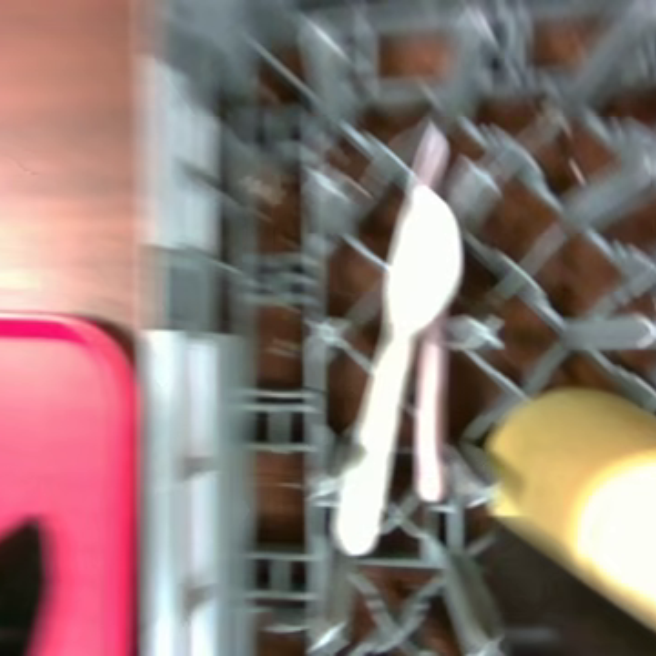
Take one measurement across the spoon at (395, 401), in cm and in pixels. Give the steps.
Real size ~ 15.3 cm
Opposite edges: (363, 553), (439, 197)
Size in pixels = sqrt((439 - 363)**2 + (553 - 197)**2) = 364 px
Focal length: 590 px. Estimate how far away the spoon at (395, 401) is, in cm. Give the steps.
Depth = focal length * real size / size in pixels = 590 * 15.3 / 364 = 24.8 cm
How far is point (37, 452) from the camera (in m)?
0.321
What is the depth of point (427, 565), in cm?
26.6
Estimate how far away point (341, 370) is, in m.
0.282
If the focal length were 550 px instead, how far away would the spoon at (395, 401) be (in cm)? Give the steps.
Depth = focal length * real size / size in pixels = 550 * 15.3 / 364 = 23.1 cm
